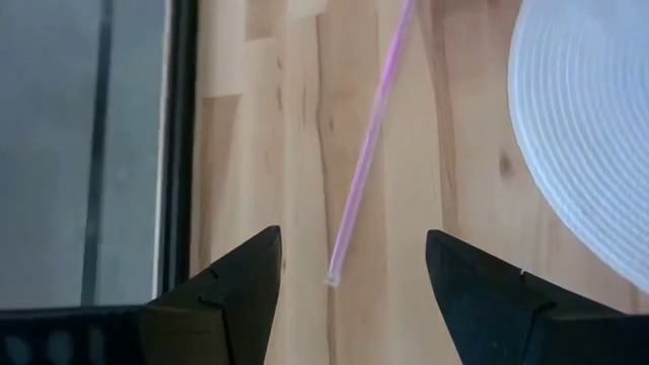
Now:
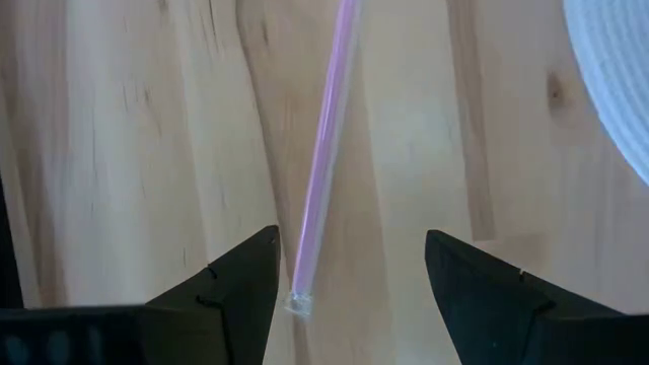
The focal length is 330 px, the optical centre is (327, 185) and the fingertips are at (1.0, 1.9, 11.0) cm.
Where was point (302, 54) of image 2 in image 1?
[350, 136]
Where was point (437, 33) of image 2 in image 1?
[429, 127]
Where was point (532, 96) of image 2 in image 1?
[489, 166]
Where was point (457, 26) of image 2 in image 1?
[442, 123]
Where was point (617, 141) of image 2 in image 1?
[548, 199]
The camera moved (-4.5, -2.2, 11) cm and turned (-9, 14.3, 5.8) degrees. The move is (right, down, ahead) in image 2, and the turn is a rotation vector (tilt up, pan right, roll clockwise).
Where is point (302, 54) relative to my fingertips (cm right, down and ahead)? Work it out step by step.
Same point in image 1: (350, 136)
Lens distortion: small
Without the rotation = (350, 136) rotated by (9, -14.3, -5.8) degrees = (258, 82)
Disparity in x = 258 - 302 = -44 px
Pixels from centre = 258 - 327 = -69 px
Depth = (focal length · move right - pixels from centre · move ahead) / disparity = (330 · (-4.5) - (-69) · 11) / (-44) = (-1485 - (-759)) / (-44) = -726 / (-44) = 16.5 cm
Right of the camera = (x - centre x) · depth / focal length = (302 - 327) · 16.5 / 330 = -1.2 cm
Down from the camera = (y - centre y) · depth / focal length = (54 - 185) · 16.5 / 330 = -6.5 cm
Offset = (right, down, depth) - fingertips = (-1.2, -6.5, 16.5) - (1.0, 1.9, 11.0) = (-2.2, -8.4, 5.5) cm
Would closing now pinch that exact spot? no
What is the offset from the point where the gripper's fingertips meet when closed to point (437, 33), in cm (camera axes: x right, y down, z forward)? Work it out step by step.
Same point in image 1: (429, 127)
Lens distortion: small
Without the rotation = (429, 127) rotated by (9, -14.3, -5.8) degrees = (337, 69)
Disparity in x = 337 - 437 = -100 px
Pixels from centre = 337 - 327 = 10 px
Depth = (focal length · move right - pixels from centre · move ahead) / disparity = (330 · (-4.5) - 10 · 11) / (-100) = (-1485 - 110) / (-100) = -1595 / (-100) = 15.9 cm
Right of the camera = (x - centre x) · depth / focal length = (437 - 327) · 15.9 / 330 = 5.3 cm
Down from the camera = (y - centre y) · depth / focal length = (33 - 185) · 15.9 / 330 = -7.3 cm
Offset = (right, down, depth) - fingertips = (5.3, -7.3, 15.9) - (1.0, 1.9, 11.0) = (4.3, -9.2, 4.9) cm
Would closing now pinch that exact spot? no
